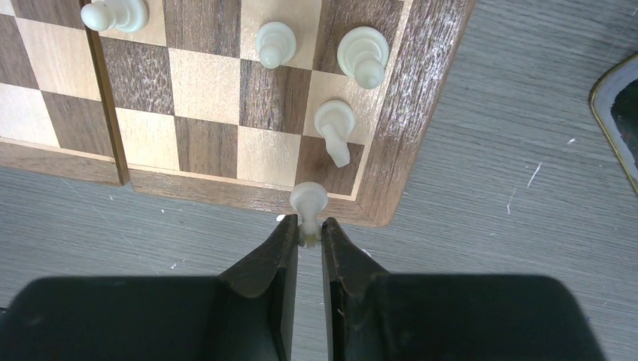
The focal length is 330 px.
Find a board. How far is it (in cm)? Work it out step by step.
Position in the image: (224, 144)
Endpoints: (116, 112), (432, 112)
Size in pixels = 432 - 116 = 316 px
Physical size ≈ 14.4 cm
Depth = focal length * physical size / size in pixels = 330 * 14.4 / 316 = 15.0 cm
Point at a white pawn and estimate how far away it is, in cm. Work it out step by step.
Position in the image: (364, 48)
Endpoints: (338, 51), (387, 62)
Size in pixels = sqrt((387 - 338)^2 + (62 - 51)^2) = 50 px
Physical size ≈ 1.9 cm
Depth = focal length * physical size / size in pixels = 330 * 1.9 / 50 = 12.5 cm
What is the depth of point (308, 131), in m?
0.151
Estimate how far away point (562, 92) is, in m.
0.158
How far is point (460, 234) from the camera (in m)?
0.216
